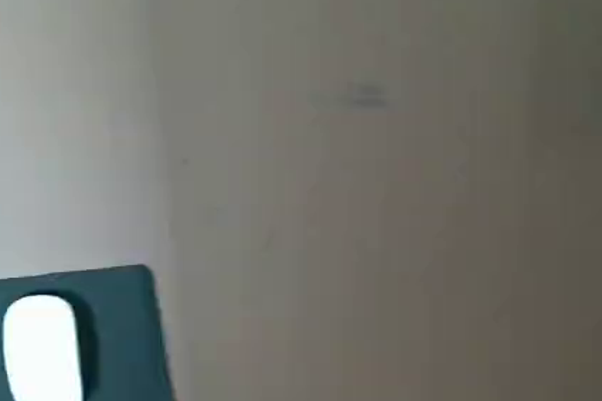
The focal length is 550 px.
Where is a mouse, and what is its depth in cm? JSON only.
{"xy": [41, 356], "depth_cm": 47.7}
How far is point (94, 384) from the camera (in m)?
0.51
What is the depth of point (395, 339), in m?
0.53
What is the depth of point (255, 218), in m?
0.49
